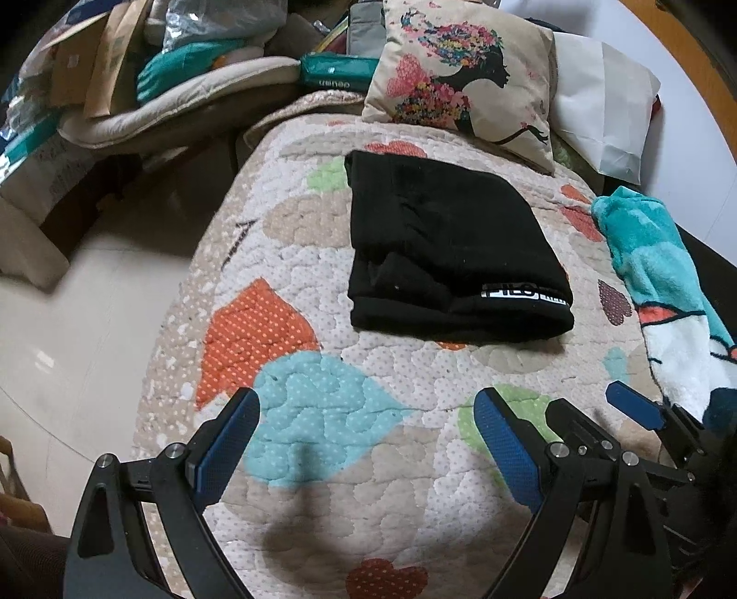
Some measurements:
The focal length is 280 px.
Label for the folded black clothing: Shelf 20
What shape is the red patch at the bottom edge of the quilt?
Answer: It is heart-shaped.
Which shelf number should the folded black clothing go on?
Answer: The folded black clothing should go on shelf 20.
Work out which of the heart-patterned quilt near 323,415 and the printed cushion near 461,79 is closer to the camera.
Answer: the heart-patterned quilt
How far into the scene is the point at 477,433, counting from the camera? Round it.
Answer: approximately 16 centimetres
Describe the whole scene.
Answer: A folded black piece of clothing with white lettering lies on a colorful quilted bed cover. Behind it are a printed cushion and a white paper bag, with a turquoise and white fuzzy cloth to the right. Bags and cardboard are piled up at the upper left, and two gripper fingers with blue pads reach in from the bottom.
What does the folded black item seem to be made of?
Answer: Soft fabric
